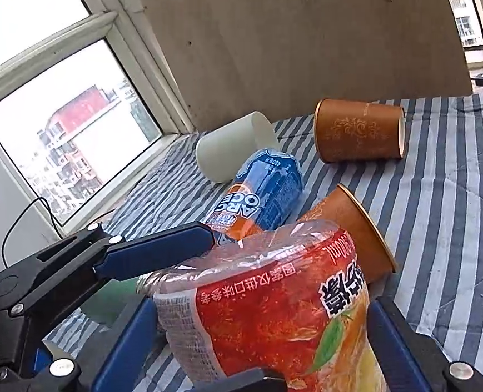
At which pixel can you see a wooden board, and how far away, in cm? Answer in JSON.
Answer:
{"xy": [298, 7], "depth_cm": 45.9}

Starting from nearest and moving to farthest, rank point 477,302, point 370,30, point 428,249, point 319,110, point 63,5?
point 477,302 → point 428,249 → point 319,110 → point 370,30 → point 63,5

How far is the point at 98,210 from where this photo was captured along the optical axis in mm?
703

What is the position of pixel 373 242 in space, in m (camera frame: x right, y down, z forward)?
(0.078, 0.027, 0.190)

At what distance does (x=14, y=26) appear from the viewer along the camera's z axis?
0.575 m

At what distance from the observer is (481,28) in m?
0.401

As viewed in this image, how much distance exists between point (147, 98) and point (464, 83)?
2.303ft

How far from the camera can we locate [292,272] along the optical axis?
9.9 centimetres

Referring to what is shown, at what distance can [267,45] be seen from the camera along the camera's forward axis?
0.529m

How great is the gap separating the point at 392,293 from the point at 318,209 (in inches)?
3.04

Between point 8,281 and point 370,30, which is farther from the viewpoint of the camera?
point 370,30

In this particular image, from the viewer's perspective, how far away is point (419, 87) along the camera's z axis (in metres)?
0.416

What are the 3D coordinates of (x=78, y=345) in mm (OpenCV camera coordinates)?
(-185, 164, 327)

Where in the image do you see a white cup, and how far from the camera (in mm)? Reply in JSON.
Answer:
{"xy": [231, 152], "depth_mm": 436}

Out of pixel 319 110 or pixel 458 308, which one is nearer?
pixel 458 308

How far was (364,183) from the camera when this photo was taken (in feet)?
1.049

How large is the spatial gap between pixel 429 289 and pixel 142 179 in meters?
0.633

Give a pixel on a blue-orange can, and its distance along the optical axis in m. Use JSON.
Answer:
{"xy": [259, 202], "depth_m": 0.293}

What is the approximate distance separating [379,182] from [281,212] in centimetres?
9.9

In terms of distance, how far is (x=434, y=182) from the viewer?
26.9 cm
